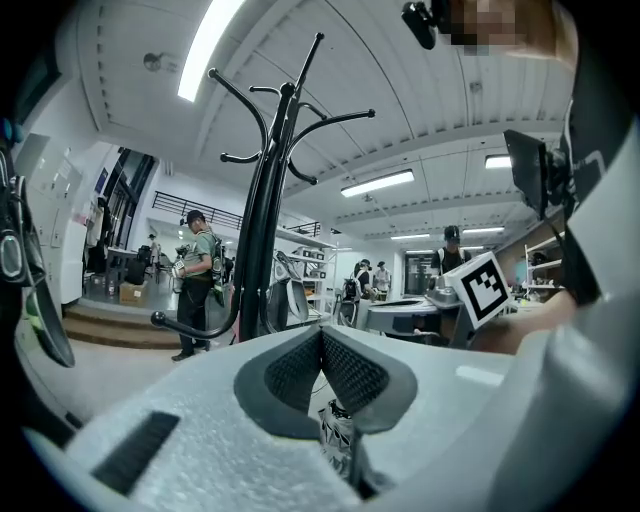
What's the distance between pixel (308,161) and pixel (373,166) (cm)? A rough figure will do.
103cm
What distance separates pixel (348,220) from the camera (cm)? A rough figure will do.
422cm
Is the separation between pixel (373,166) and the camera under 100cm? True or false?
false
